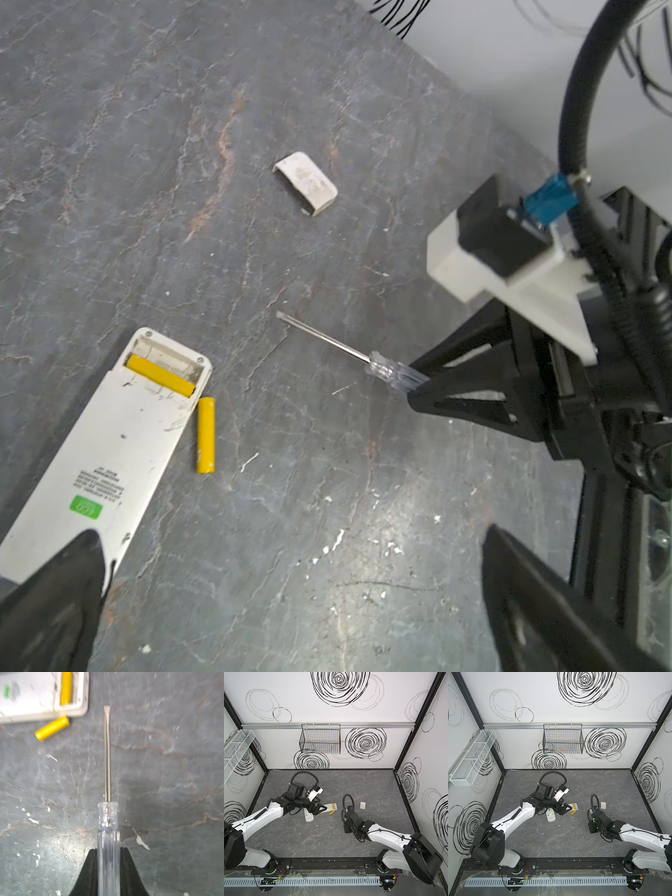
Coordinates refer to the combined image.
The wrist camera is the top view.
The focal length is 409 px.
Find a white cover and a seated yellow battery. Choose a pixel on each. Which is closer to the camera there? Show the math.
White cover: pixel (305, 182), depth ≈ 36.6 cm
Seated yellow battery: pixel (161, 376), depth ≈ 25.4 cm
Compare the depths: 25.4 < 36.6
Answer: seated yellow battery
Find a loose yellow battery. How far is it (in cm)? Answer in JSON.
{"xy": [206, 435], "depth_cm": 25.4}
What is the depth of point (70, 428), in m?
0.24
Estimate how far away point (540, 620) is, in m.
0.07
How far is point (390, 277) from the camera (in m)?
0.37
